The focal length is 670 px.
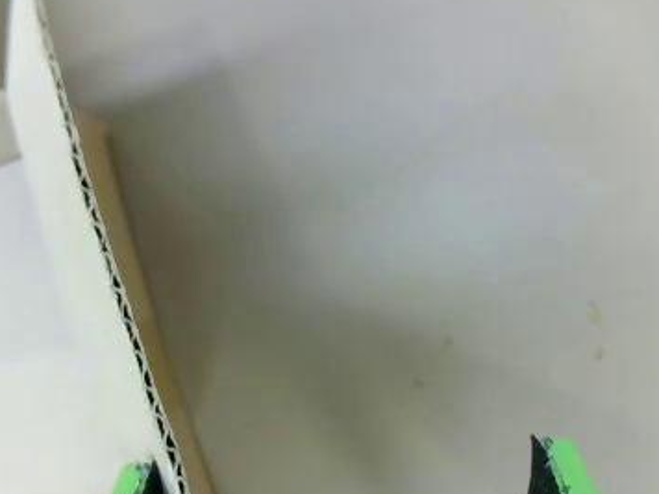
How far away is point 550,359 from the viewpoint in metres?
0.330

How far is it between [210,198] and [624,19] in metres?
0.236

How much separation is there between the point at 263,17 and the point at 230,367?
177 mm

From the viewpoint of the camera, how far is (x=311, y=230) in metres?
0.329

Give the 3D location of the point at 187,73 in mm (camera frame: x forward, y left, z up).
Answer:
(326, 70, 88)

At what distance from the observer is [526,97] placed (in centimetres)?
32.5

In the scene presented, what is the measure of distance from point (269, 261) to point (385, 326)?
0.066m

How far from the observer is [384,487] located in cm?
33.3

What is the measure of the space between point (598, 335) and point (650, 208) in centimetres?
7.3

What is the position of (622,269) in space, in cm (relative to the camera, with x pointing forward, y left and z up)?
(32.7, -15.2, -0.9)

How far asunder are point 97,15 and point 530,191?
0.785ft

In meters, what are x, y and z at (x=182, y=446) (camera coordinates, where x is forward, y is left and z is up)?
(0.320, 0.074, -0.099)

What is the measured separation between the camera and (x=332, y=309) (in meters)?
0.330

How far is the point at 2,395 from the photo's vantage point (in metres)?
0.325

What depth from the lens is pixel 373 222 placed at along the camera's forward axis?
32.8 centimetres

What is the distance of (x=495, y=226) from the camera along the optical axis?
1.074 ft

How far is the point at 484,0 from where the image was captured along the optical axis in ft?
1.059

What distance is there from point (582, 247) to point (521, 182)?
0.150 ft
